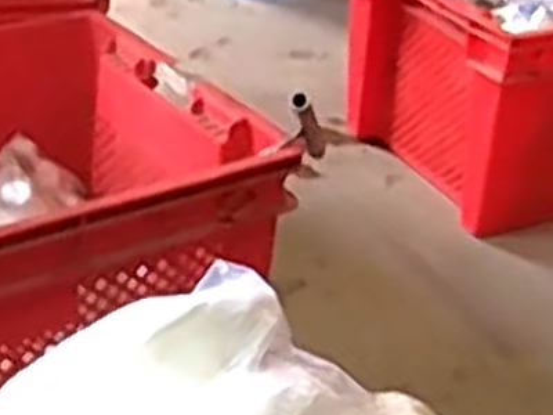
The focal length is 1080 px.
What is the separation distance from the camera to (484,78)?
4.601 feet

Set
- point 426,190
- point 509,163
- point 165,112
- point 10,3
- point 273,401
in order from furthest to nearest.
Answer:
point 426,190 → point 509,163 → point 10,3 → point 165,112 → point 273,401

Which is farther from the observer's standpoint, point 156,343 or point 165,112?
point 165,112

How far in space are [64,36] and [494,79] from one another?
1.736 feet

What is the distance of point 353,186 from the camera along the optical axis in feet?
5.309

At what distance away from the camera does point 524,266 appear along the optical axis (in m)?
1.476

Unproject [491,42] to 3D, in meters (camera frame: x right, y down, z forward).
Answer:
(0.267, -0.204, 1.354)

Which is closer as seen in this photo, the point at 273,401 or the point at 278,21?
the point at 273,401

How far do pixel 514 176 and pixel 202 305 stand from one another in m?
1.270

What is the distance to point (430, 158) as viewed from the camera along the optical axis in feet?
5.421

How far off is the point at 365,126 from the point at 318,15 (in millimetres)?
561

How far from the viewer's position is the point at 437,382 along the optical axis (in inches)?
45.75

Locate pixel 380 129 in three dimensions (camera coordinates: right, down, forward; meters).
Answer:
(0.165, -0.122, 1.709)

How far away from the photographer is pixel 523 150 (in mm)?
1437

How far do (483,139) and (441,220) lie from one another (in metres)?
0.166

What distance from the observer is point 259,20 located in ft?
7.131

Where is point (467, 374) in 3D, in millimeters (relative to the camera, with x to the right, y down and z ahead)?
(217, 189, 1207)

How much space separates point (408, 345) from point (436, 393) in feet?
0.362

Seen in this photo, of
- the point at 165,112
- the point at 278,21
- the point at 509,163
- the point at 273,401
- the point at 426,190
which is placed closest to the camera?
the point at 273,401

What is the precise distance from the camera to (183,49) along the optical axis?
6.832ft

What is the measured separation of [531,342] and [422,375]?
0.225 m

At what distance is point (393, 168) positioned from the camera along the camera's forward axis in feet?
5.403

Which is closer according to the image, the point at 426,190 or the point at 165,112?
the point at 165,112
